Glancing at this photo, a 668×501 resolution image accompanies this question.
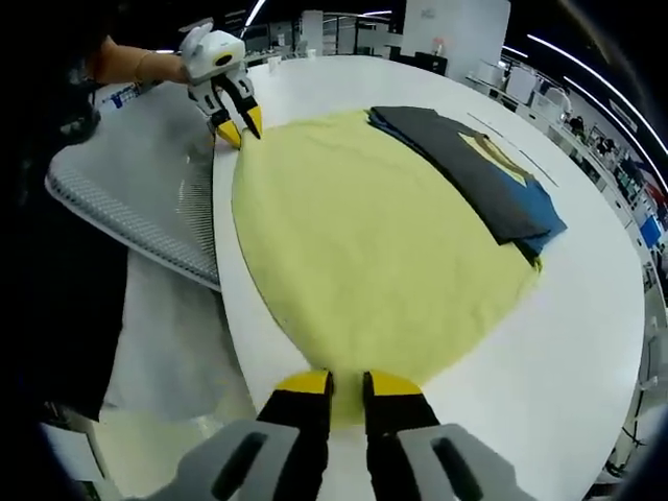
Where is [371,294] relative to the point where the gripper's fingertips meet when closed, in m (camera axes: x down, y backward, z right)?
(-0.037, -0.018, 0.006)

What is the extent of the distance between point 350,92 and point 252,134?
29.7cm

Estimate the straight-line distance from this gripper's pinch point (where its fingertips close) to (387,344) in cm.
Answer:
1.7

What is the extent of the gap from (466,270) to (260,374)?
0.166m

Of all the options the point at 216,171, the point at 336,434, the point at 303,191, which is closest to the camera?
the point at 336,434

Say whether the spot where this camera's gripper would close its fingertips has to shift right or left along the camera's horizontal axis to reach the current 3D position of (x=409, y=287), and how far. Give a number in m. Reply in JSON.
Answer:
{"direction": "right", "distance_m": 0.034}

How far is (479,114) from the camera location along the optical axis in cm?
42.0

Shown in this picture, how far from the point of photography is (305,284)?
0.484 feet

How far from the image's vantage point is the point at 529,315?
138 millimetres

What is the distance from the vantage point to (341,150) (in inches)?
9.29

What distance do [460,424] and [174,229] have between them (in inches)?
10.10

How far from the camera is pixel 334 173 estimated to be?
0.211 m

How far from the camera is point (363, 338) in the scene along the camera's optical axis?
0.130 m

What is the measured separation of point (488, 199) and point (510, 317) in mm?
135

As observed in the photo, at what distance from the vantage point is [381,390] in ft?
0.289

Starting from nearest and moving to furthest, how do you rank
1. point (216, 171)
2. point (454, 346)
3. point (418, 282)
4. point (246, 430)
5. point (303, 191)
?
1. point (246, 430)
2. point (454, 346)
3. point (418, 282)
4. point (303, 191)
5. point (216, 171)

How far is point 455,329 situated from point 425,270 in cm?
4.8

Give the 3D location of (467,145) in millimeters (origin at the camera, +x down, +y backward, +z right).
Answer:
(-195, -272, 196)

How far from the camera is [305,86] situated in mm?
437

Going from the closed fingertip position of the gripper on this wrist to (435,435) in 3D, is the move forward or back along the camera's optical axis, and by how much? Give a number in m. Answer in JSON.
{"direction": "back", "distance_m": 0.077}

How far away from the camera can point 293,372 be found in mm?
119

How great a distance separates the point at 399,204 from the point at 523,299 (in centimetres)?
14.4

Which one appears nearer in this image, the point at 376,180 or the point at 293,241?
the point at 293,241

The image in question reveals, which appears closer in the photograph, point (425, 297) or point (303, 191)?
point (425, 297)

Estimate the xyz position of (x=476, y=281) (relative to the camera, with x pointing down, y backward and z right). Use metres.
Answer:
(0.011, -0.153, 0.105)

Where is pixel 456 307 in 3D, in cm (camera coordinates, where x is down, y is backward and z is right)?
(2.8, -14.2, 8.0)

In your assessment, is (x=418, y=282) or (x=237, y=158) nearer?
(x=418, y=282)
